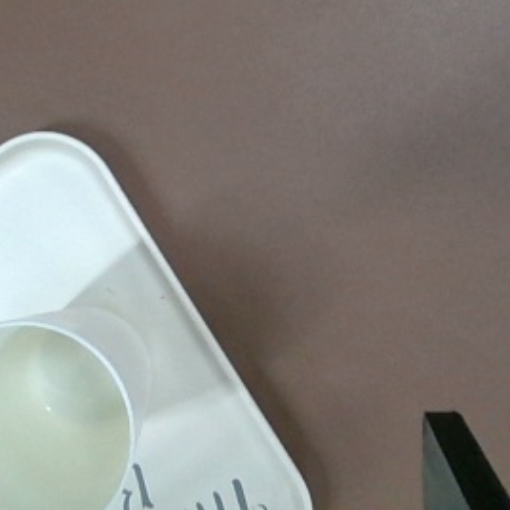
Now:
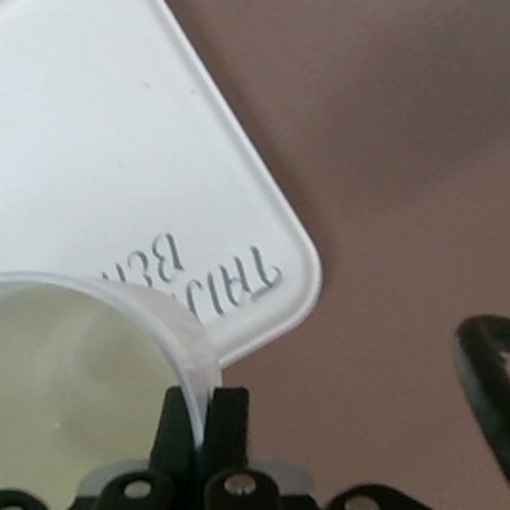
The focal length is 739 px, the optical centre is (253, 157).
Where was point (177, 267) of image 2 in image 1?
[146, 504]
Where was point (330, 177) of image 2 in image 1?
[323, 396]
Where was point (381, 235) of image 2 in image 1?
[387, 464]
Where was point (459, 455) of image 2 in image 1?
out of view
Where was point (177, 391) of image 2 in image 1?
on the gripper
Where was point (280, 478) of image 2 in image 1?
on the gripper
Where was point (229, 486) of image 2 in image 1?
on the gripper
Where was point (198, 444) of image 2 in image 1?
on the gripper
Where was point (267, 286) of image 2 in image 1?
out of view
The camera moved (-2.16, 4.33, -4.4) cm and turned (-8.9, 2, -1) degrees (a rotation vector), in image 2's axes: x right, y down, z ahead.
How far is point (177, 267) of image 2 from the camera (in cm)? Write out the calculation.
Match in image 1: (146, 504)
Lens distortion: small
Corrected for the turn = (146, 504) rotated by (8.9, -2, 1) degrees = (122, 372)
Disparity in y = 372 − 267 = 105 px
Pixels from centre = 372 − 157 = 215 px
Depth = (focal length × move down − pixels from centre × move ahead) / disparity = (739 × 4.33 − 215 × (-4.4)) / 105 = (3199.87 − (-946)) / 105 = 4145.87 / 105 = 39.5 cm
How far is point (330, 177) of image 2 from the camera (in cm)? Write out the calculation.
Match in image 1: (323, 396)
Lens distortion: small
Corrected for the turn = (323, 396) rotated by (8.9, -2, 1) degrees = (292, 275)
Disparity in y = 275 − 177 = 98 px
Pixels from centre = 275 − 157 = 118 px
Depth = (focal length × move down − pixels from centre × move ahead) / disparity = (739 × 4.33 − 118 × (-4.4)) / 98 = (3199.87 − (-519.2)) / 98 = 3719.07 / 98 = 37.9 cm
